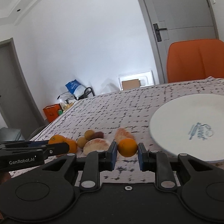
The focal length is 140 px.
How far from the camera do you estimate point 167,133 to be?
0.785ft

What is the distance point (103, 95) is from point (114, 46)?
4.225 ft

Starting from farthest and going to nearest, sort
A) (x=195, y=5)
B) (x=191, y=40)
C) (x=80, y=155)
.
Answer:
(x=195, y=5), (x=191, y=40), (x=80, y=155)

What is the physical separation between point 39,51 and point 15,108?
3.781 ft

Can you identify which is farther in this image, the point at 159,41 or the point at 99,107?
the point at 159,41

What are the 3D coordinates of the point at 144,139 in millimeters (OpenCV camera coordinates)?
(66, 55, 263)

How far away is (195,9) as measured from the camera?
3.317 feet

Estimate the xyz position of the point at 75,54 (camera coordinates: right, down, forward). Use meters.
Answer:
(-0.571, -0.870, 1.883)

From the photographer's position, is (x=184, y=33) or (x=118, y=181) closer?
(x=118, y=181)

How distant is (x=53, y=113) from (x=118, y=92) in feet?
7.200

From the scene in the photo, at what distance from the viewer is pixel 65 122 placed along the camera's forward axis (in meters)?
0.487

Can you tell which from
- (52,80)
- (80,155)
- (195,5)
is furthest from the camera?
(52,80)

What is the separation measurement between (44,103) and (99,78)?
4.843ft

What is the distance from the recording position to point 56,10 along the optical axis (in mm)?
1583

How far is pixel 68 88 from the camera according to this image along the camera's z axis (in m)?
1.930

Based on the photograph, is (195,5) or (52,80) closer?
(195,5)

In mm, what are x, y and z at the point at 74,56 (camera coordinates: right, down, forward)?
(-595, -850, 1905)

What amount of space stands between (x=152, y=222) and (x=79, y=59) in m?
2.112

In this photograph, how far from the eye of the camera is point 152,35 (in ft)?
4.553

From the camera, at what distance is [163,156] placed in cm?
8.4

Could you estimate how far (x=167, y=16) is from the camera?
119.8cm

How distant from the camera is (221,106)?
221 millimetres

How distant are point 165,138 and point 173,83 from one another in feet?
1.081
